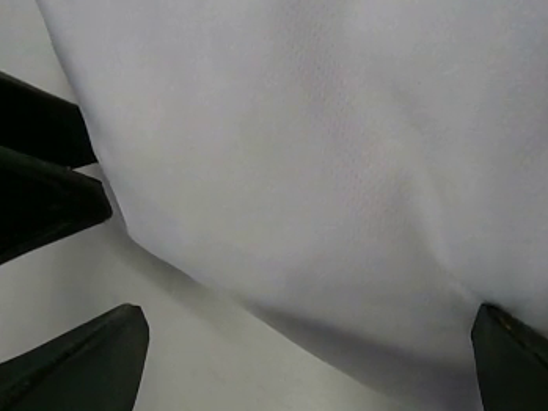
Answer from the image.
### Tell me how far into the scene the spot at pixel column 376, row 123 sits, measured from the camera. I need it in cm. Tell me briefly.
Around 14.1cm.

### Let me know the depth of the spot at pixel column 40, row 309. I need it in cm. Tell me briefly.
Depth: 46.2cm.

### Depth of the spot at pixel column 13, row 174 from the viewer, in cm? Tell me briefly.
Depth: 19.9cm.

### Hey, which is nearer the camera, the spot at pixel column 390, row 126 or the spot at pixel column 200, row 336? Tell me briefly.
It looks like the spot at pixel column 390, row 126 is nearer.

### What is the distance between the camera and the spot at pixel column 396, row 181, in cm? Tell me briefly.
The depth is 13.9cm.

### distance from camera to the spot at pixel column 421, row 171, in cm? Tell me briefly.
Roughly 13.4cm.

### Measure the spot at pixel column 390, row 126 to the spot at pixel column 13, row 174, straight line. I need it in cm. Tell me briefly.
Roughly 12.3cm in a straight line.

